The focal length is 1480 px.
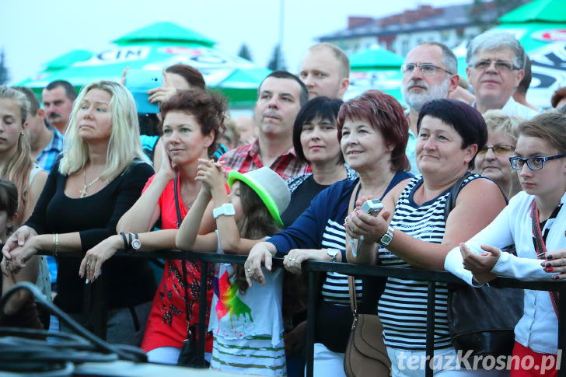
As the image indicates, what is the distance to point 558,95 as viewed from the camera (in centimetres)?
977

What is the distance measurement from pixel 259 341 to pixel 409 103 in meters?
3.71

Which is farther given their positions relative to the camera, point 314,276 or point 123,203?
point 123,203

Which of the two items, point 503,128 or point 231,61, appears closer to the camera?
point 503,128

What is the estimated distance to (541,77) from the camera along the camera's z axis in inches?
590

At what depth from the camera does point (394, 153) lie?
24.7 feet

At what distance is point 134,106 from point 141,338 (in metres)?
1.60

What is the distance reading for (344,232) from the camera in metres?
7.33

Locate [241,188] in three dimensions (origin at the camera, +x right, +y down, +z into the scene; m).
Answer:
(-0.23, 0.00, 8.04)

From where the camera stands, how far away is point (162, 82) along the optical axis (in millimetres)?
10695

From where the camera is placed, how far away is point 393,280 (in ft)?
21.8

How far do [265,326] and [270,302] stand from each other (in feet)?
0.48

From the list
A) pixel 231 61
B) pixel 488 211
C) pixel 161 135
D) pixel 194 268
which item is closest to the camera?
pixel 488 211

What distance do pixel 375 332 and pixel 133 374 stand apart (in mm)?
3411

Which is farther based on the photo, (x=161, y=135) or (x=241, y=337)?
(x=161, y=135)

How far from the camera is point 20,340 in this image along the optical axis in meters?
3.48

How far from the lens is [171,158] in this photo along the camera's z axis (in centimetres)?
868

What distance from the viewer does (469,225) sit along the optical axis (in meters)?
6.33

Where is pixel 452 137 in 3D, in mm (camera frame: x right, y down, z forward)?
(783, -234, 6832)

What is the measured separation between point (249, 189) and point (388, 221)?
1940mm

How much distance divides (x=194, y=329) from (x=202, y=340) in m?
0.51

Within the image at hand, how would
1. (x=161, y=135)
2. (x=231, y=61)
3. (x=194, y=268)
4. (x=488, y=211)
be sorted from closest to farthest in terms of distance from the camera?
(x=488, y=211) < (x=194, y=268) < (x=161, y=135) < (x=231, y=61)

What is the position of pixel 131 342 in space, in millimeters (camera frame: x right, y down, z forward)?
(-882, 898, 8609)
